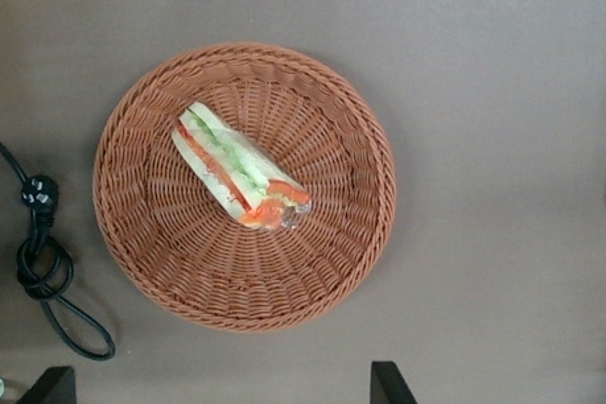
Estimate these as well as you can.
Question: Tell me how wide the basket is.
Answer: 293 mm

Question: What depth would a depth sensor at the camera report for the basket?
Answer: 534 mm

